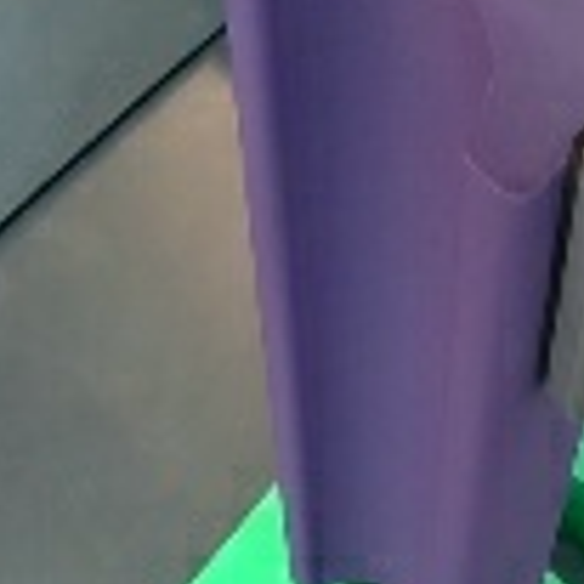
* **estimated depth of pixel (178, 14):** 0.584 metres
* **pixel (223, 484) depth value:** 0.459 metres
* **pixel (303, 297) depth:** 0.169 metres
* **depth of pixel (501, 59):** 0.117 metres
